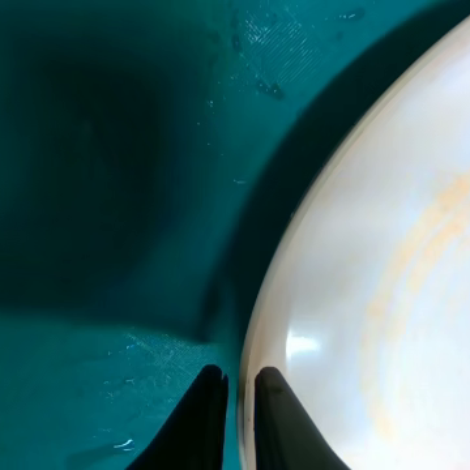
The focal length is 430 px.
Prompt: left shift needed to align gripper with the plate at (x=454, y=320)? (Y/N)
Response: N

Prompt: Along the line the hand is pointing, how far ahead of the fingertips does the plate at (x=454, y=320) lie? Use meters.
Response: approx. 0.02 meters

